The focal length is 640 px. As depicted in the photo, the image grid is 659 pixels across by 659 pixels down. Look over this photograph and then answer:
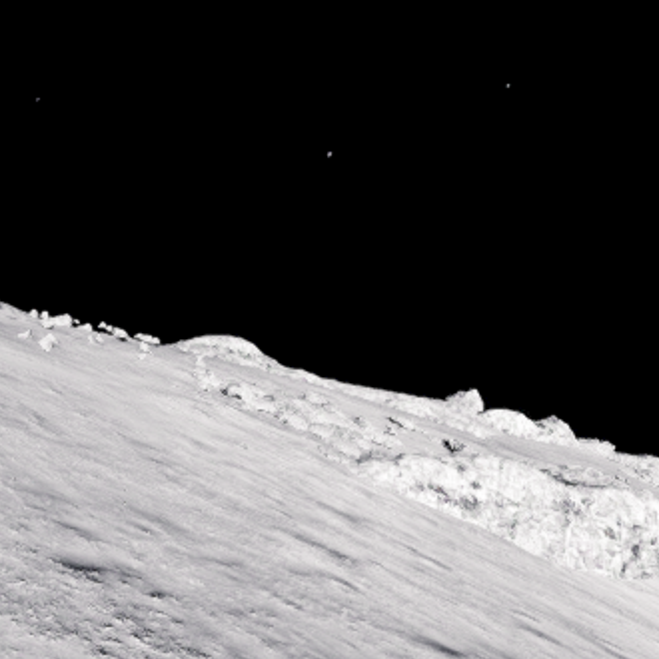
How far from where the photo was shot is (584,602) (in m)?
17.2

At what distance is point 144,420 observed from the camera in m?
15.9

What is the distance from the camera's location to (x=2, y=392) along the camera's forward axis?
43.4ft

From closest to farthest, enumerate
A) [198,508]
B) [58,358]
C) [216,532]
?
[216,532], [198,508], [58,358]

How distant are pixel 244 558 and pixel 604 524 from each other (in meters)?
15.1

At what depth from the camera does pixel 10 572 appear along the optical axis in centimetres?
623

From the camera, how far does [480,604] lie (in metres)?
13.2

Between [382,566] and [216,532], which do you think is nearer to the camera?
[216,532]

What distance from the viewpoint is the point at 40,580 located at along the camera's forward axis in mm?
6339

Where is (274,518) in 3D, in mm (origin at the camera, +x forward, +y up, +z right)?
(12655, -3539, -1123)

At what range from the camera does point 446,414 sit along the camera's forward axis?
127 ft

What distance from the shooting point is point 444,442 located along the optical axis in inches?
1171

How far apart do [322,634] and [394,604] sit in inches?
115

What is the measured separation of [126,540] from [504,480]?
48.6ft

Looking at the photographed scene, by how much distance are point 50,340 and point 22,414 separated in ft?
27.0

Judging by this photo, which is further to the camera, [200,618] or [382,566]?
[382,566]

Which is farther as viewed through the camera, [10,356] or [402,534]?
[10,356]

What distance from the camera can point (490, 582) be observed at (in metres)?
15.1

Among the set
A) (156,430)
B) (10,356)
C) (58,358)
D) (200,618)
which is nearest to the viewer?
(200,618)

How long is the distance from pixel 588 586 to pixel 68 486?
595 inches

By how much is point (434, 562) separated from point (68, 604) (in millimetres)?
10001

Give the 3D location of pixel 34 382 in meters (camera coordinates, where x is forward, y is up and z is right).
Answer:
(15.00, -1.28, -7.14)

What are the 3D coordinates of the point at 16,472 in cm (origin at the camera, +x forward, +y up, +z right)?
(922, -207, -459)
